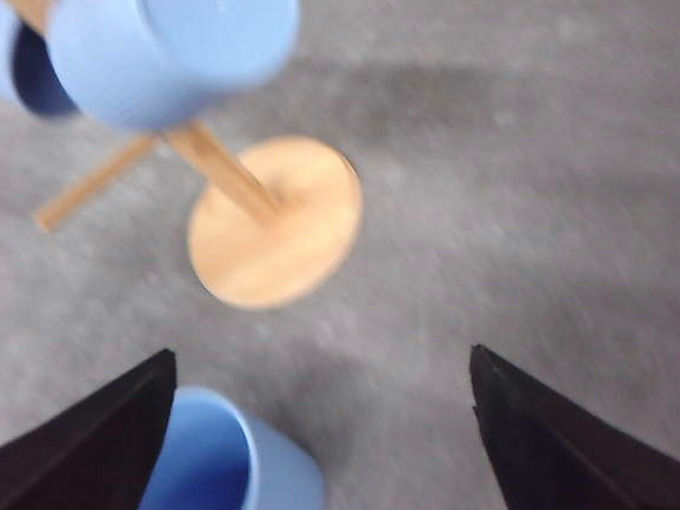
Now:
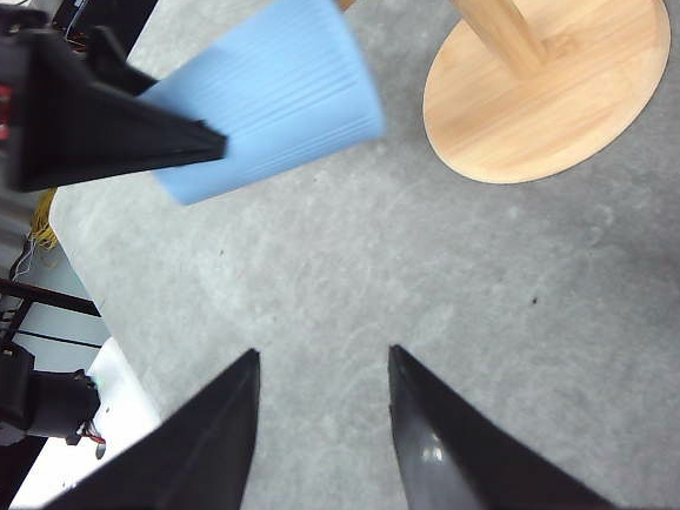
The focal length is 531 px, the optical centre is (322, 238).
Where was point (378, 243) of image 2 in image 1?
hidden
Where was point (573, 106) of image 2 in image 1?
[301, 249]
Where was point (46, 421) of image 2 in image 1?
out of view
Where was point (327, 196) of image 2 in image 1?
[100, 323]
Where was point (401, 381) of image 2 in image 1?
on the gripper
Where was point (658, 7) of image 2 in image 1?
[353, 179]
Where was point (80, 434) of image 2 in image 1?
out of view
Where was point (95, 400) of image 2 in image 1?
out of view
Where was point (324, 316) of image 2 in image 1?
hidden
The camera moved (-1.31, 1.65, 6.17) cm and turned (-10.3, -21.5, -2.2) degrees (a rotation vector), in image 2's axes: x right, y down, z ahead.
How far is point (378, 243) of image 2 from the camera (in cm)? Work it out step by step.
Match in image 1: hidden, so can't triangulate
Estimated depth ≈ 38.0 cm
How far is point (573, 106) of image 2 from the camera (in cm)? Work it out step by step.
Match in image 1: (301, 249)
Lens distortion: small
Corrected for the turn = (301, 249) rotated by (10.3, 21.5, 2.2) degrees = (510, 153)
Parallax in x = 510 - 573 = -63 px
Pixels from centre = 510 - 322 = 188 px
Depth = (focal length · move right - pixels from centre · move ahead) / parallax = (531 · (-1.31) - 188 · 6.17) / (-63) = (-695.61 - 1159.96) / (-63) = -1855.57 / (-63) = 29.5 cm
